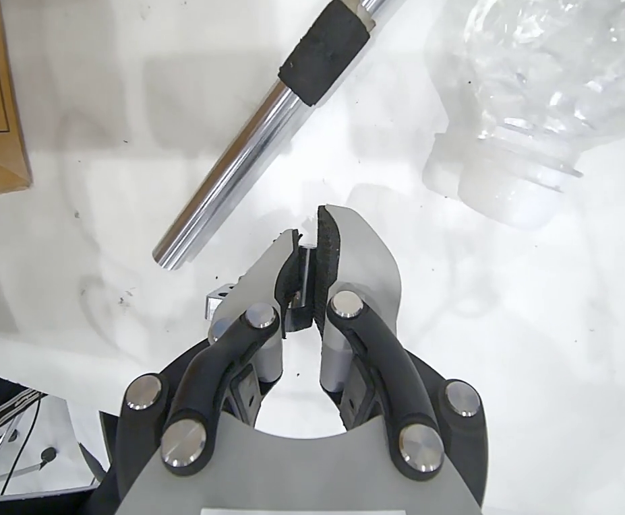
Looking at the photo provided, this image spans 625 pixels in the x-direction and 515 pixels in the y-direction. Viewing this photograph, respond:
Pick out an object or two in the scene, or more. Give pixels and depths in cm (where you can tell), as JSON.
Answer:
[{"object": "chrome rod", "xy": [321, 61], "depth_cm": 10.8}, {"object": "bottle", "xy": [578, 61]}]

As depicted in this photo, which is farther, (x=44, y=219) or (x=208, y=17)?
(x=44, y=219)

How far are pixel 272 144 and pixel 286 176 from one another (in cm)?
1.6

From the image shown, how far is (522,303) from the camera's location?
14.4 centimetres

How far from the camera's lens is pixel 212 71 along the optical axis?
13.4 cm

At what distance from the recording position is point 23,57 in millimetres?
150

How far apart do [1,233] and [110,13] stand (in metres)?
0.155

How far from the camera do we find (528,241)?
13.3 cm

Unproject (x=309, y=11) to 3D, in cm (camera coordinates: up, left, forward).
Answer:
(9.8, 0.2, 11.7)

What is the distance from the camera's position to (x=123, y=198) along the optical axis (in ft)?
0.551

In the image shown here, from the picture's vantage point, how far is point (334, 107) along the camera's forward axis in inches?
5.03

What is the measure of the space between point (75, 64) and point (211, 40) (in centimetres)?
7.4

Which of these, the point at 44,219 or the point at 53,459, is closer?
the point at 44,219

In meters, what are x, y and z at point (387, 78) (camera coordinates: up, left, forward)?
(0.071, -0.029, 0.120)

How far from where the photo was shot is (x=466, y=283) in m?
0.145

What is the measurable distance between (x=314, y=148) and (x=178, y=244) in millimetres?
79

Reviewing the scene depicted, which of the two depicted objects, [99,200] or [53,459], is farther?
[53,459]

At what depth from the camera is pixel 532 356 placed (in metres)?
0.152
